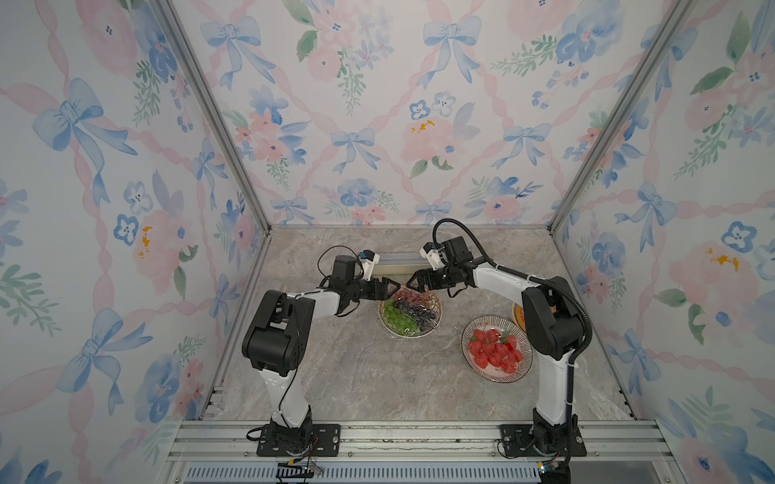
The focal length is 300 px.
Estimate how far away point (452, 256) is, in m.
0.838
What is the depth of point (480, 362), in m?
0.849
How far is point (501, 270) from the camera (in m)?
0.685
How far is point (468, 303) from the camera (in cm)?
101.5
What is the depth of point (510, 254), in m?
1.153
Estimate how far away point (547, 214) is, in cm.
124.0
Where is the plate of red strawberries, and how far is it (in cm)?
(497, 349), 87.1 cm
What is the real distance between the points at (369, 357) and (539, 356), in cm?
47.9
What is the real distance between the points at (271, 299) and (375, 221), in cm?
75.7
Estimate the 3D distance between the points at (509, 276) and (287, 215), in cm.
92.4
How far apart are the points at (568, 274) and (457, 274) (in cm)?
61.1
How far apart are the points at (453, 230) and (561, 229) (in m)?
0.443
